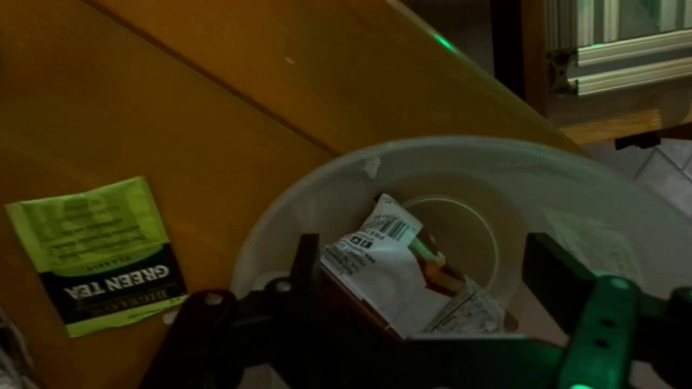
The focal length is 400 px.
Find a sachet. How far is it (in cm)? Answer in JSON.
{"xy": [103, 259], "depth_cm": 20.8}
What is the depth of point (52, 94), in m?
0.188
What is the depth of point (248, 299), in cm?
11.8
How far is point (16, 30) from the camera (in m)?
0.179
